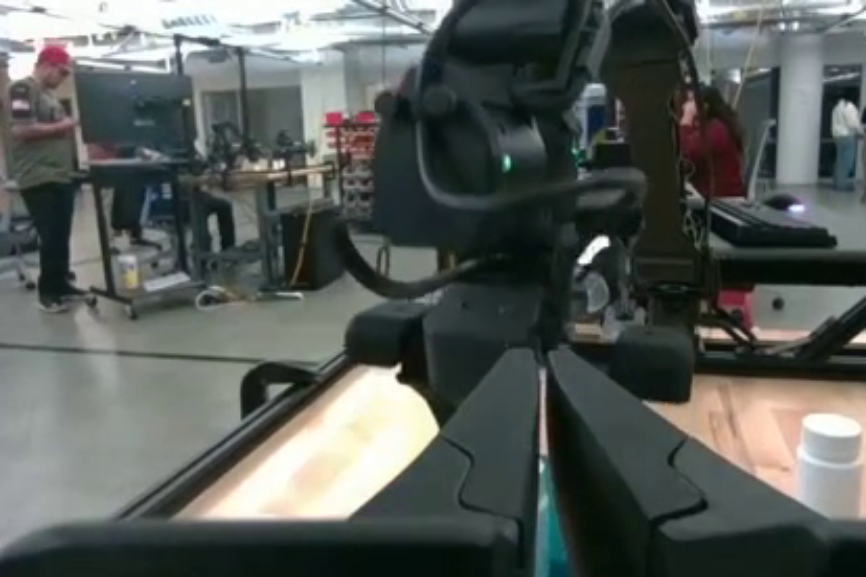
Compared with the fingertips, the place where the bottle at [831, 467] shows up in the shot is lower.
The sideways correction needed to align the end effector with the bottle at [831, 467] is 215 mm right.
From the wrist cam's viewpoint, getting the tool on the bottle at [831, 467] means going down.
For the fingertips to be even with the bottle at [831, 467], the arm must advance 267 mm.
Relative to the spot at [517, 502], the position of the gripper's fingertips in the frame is higher.
